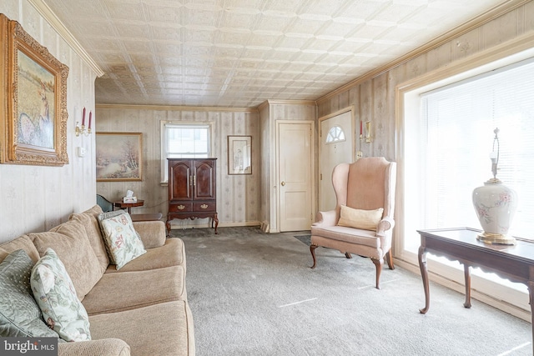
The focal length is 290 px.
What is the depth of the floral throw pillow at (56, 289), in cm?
113.2
